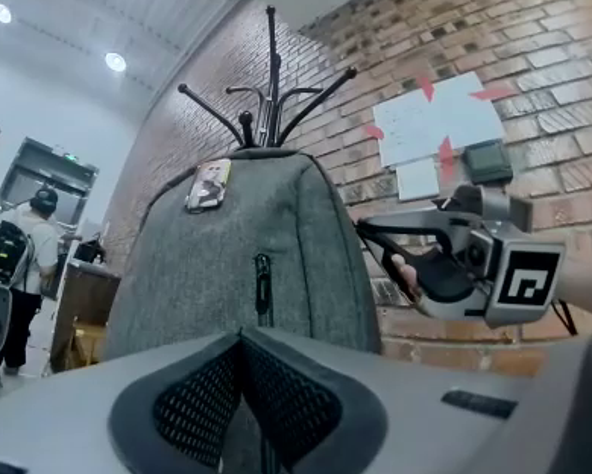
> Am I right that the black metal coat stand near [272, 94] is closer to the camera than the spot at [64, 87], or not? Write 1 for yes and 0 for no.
1
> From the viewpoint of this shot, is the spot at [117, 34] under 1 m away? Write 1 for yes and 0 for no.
0
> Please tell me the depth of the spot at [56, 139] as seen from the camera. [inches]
95.1 in
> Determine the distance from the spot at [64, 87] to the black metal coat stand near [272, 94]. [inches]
206.8 in
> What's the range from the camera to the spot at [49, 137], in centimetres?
231.0 cm
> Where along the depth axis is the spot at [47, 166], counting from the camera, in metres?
2.411 m
